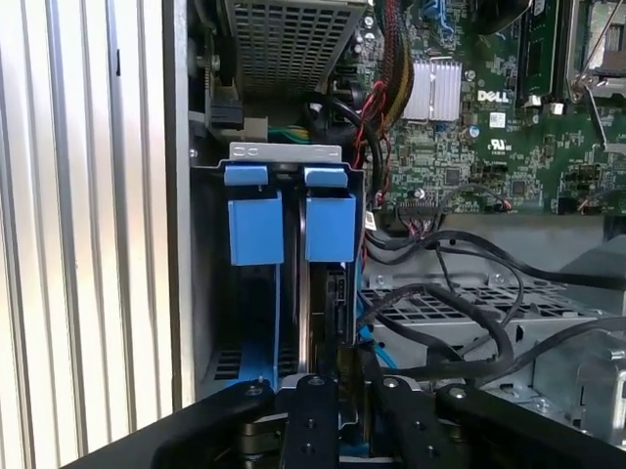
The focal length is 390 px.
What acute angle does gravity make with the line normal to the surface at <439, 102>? about 3°
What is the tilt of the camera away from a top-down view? about 9°
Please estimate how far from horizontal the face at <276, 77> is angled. about 89°
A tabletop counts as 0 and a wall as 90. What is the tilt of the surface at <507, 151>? about 2°
